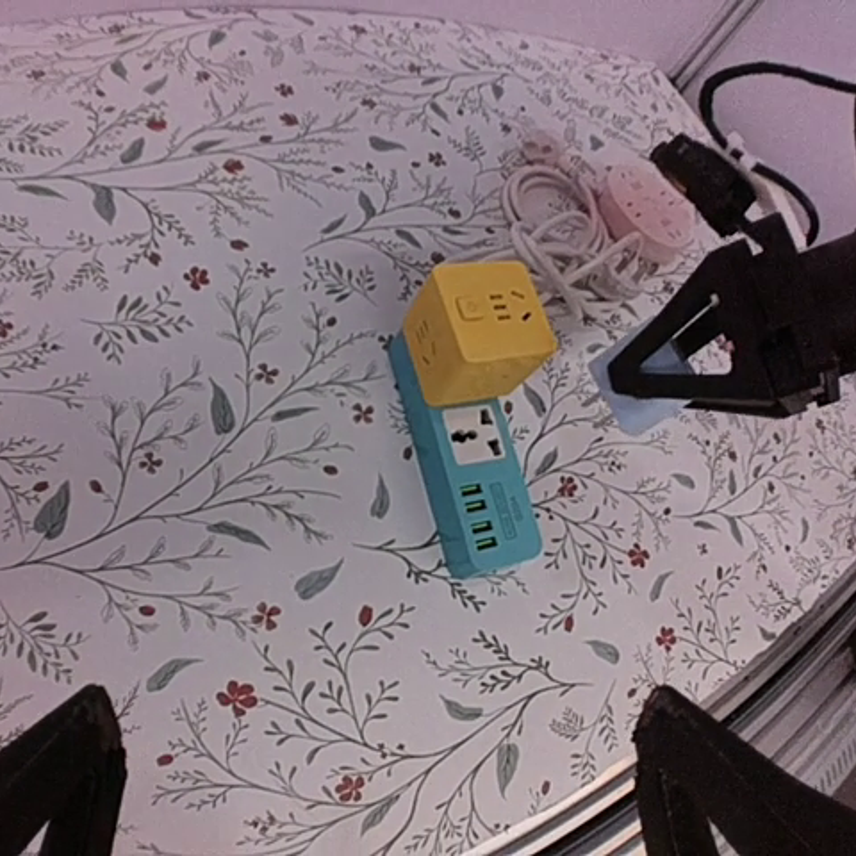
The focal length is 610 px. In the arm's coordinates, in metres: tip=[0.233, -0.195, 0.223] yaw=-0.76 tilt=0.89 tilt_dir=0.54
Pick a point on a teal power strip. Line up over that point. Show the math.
Teal power strip: at (466, 455)
Going straight down, the gripper lands at: (240, 686)
Error right in the picture ≈ 0.116 m
Error up in the picture ≈ 0.131 m
Picture right, in the arm's axes = (cos(yaw), sin(yaw)) = (cos(-0.76), sin(-0.76)) = (0.725, -0.689)
Picture up, in the arm's axes = (-sin(yaw), cos(yaw)) = (0.689, 0.725)
Move = error right × picture right + error up × picture up = 0.116 × (0.725, -0.689) + 0.131 × (0.689, 0.725) = (0.174, 0.015) m
New position = tip + move = (0.233, -0.195) + (0.174, 0.015) = (0.407, -0.180) m
Distance to move = √(0.174² + 0.015²) = 0.175 m
Lined up already (within 0.02 m)? 0.175 ≥ 0.02, so no
